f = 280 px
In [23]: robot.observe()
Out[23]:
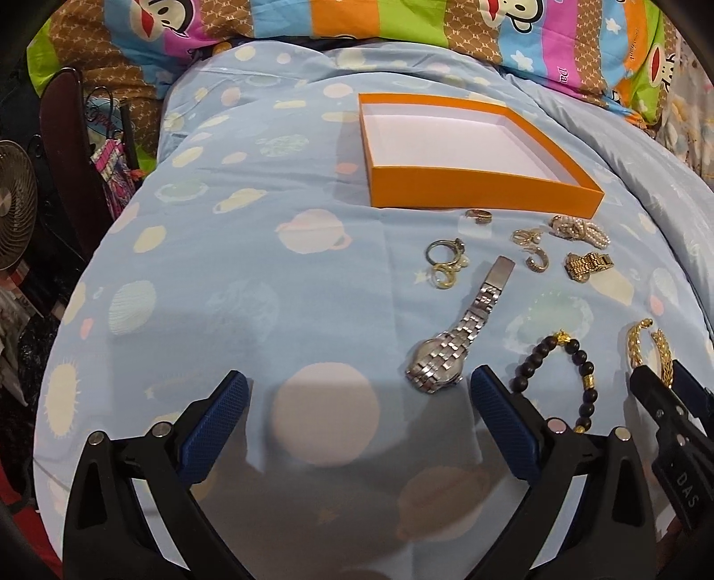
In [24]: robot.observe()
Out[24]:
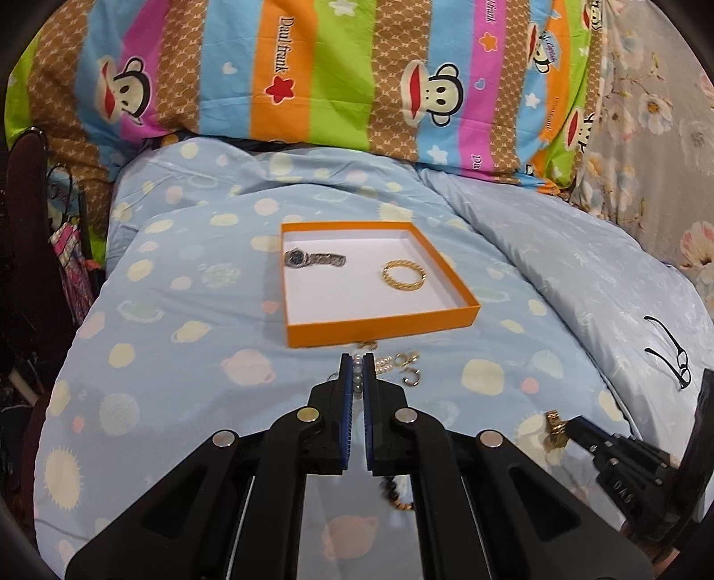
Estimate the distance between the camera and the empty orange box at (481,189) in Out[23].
~6.5 inches
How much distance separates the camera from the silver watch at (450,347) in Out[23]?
~4.7 inches
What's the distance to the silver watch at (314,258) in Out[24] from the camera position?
~14.1 inches
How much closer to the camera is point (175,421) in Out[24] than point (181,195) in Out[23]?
1.7 inches
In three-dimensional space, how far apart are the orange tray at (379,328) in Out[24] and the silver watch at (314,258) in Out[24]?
~5.8 inches
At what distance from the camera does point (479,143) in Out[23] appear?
~9.7 inches
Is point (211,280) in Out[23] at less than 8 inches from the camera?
yes
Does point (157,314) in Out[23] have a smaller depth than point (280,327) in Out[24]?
yes
